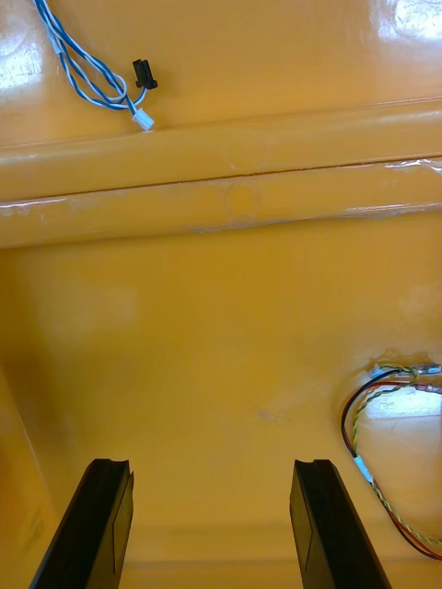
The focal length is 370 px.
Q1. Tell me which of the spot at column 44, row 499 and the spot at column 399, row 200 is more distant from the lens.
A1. spot at column 44, row 499

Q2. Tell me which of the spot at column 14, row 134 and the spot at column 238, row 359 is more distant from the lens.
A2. spot at column 238, row 359

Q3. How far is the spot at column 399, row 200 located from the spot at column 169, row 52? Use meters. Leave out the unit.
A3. 0.123

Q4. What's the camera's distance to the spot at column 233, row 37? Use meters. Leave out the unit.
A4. 0.152

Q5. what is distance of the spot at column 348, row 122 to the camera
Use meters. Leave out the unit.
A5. 0.159

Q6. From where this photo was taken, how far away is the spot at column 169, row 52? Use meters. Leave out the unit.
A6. 0.155

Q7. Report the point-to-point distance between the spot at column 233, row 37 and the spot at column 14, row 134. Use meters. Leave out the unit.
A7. 0.110

